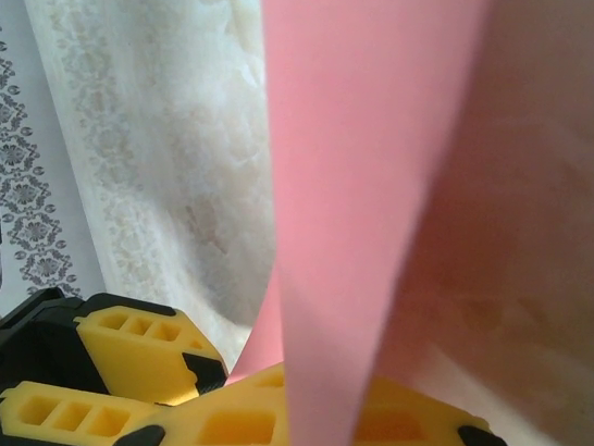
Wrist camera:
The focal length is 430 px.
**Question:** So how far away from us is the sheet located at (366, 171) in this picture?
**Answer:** 9.9cm.

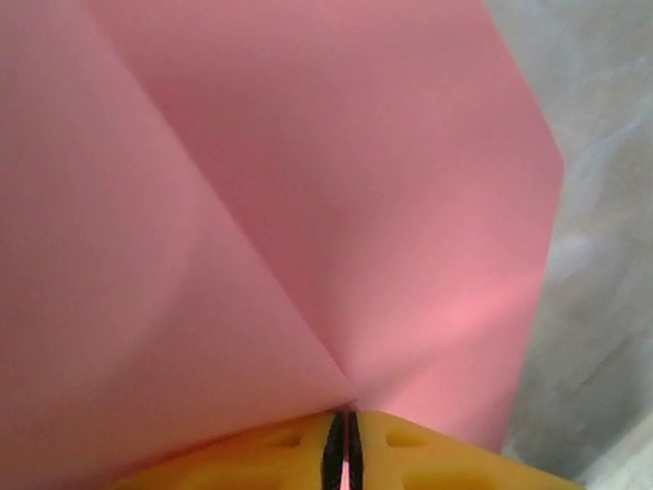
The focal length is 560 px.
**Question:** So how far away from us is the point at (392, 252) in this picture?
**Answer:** 8.5cm.

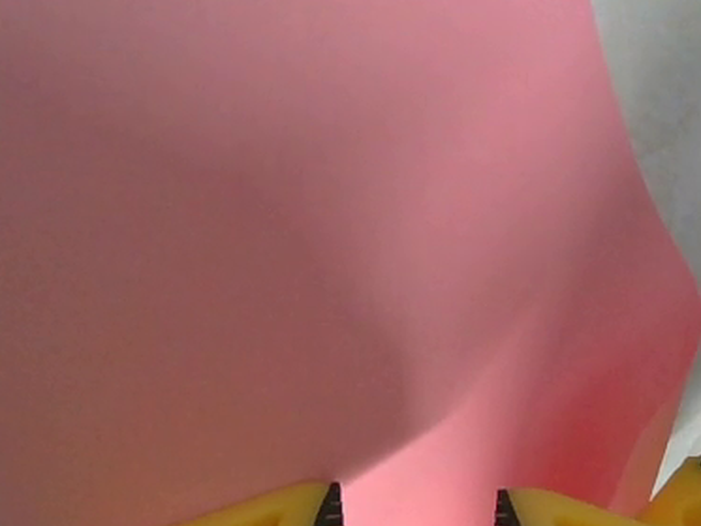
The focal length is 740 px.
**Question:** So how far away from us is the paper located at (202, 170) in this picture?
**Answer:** 7.5cm.

